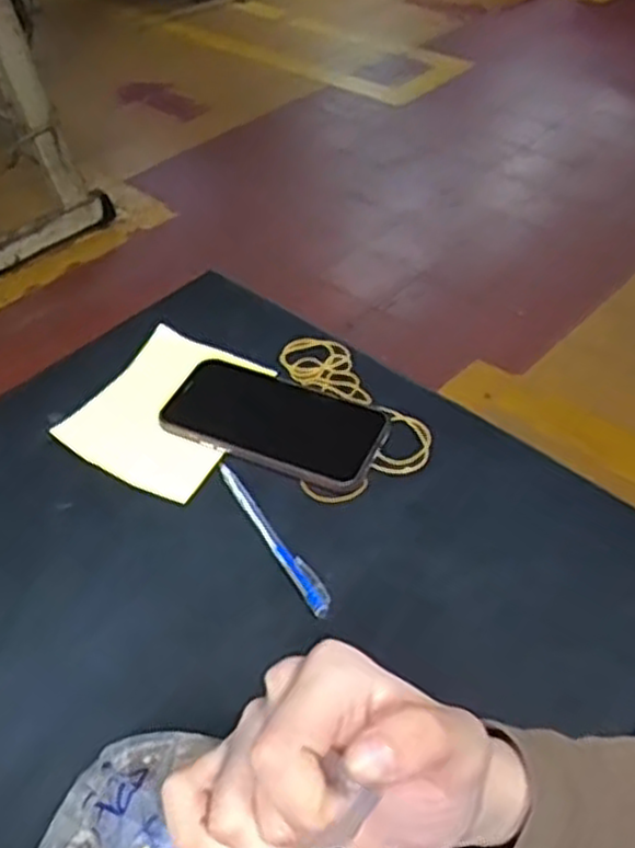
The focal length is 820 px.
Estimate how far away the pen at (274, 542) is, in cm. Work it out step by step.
Edge pixels: (224, 463), (327, 615)
True span across the line of sight ≈ 12.1 cm
Span in the image = sqrt((327 - 224)^2 + (615 - 463)^2) = 184 px
Depth = focal length * true span / span in the image = 820 * 12.1 / 184 = 53.9 cm
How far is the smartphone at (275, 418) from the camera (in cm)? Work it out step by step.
Edge pixels: (175, 390), (373, 461)
True span across the line of sight ≈ 15.8 cm
Span in the image = sqrt((373 - 175)^2 + (461 - 390)^2) = 210 px
Depth = focal length * true span / span in the image = 820 * 15.8 / 210 = 61.7 cm
